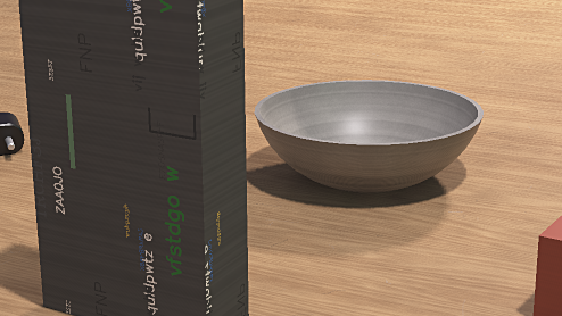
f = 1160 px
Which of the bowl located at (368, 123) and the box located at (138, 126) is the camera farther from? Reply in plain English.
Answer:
I'd go with the bowl.
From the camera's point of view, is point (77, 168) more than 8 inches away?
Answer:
yes
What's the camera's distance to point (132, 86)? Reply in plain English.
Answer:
I'd say 18.3 inches.
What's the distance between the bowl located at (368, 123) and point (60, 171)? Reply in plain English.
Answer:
Approximately 11.2 inches.
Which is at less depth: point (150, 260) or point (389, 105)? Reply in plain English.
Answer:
Point (150, 260) is the nearer one.
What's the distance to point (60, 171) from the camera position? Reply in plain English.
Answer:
19.6 inches, roughly.
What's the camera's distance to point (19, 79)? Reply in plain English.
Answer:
35.9 inches, roughly.
